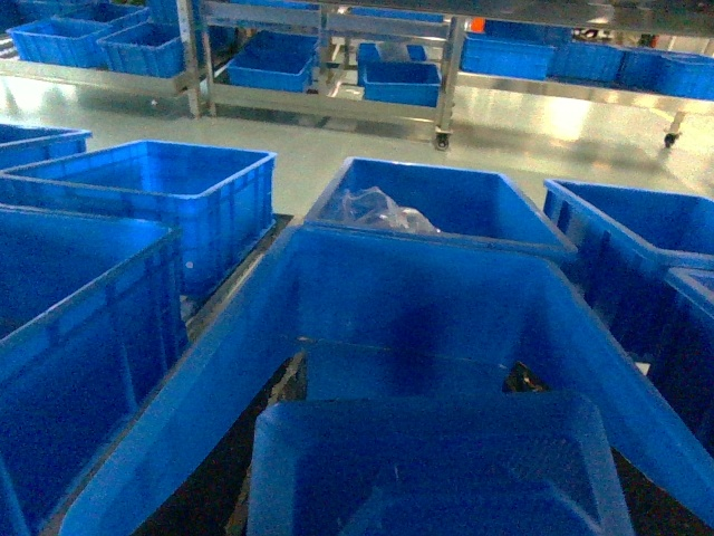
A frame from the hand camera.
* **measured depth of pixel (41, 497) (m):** 0.342
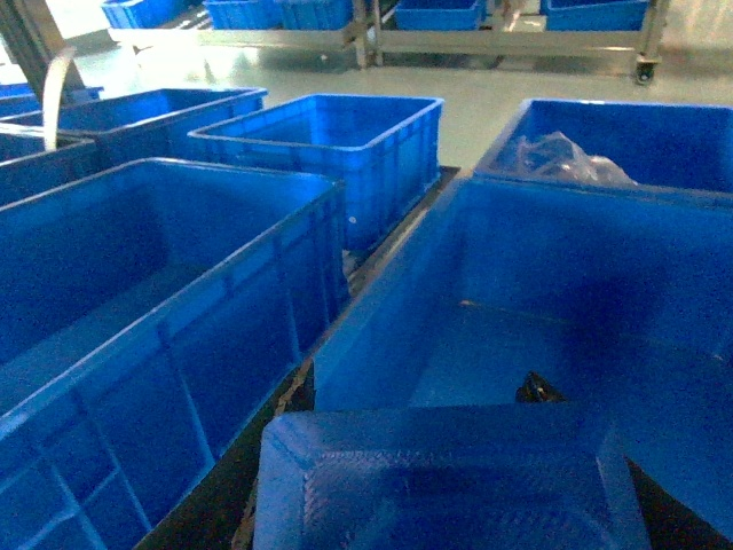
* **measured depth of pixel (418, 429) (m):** 0.065
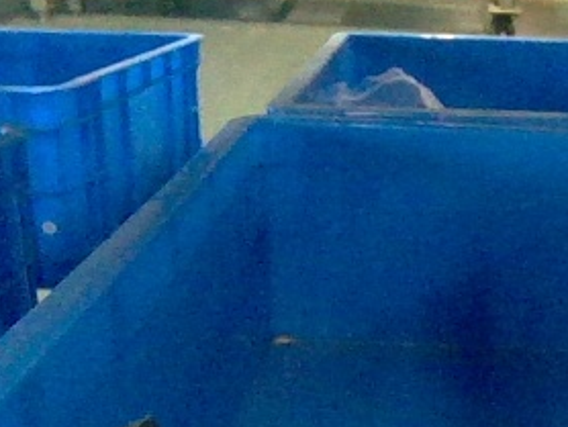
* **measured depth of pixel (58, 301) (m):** 0.272
